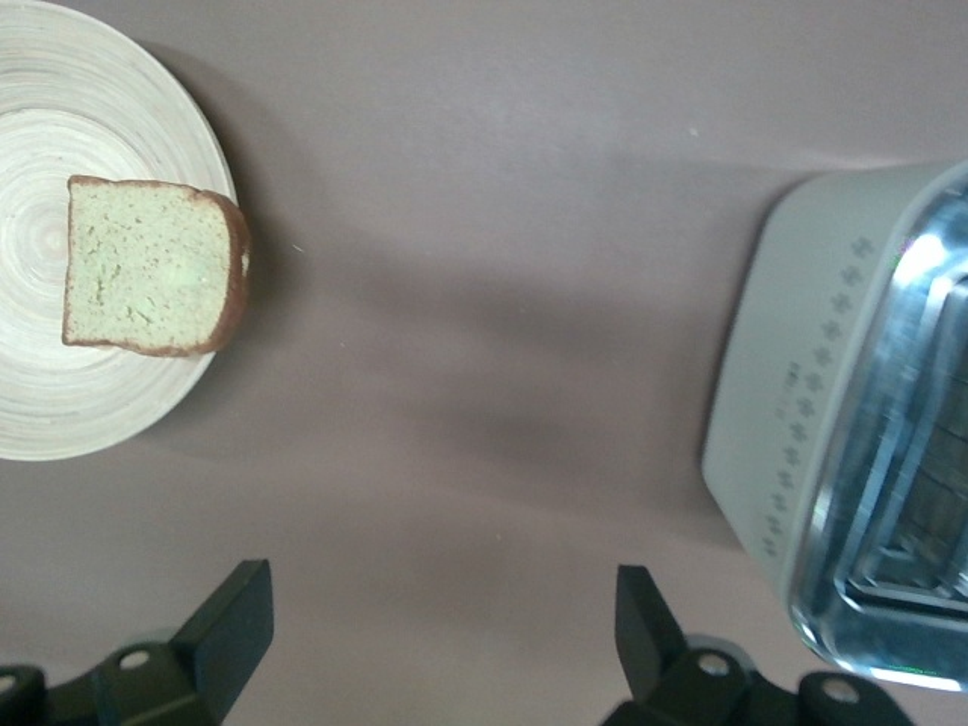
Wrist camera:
compared to the toaster, is the bread closer to or farther from the camera?
=> farther
In this photo, would you say the bread is down or up from the toaster?
=> up
The bread: which way does the toaster have to move to get there, right or left?
=> left
Tell me whether the toaster has to head closer to the camera or farther from the camera to reach the plate at (88, 105).
=> farther
With the toaster as the goal, is the required motion of the plate at (88, 105) to the left or to the right in the image?
=> right
Should the gripper move up or down in the image if it needs to get closer to the plate at (88, 105)?
=> up
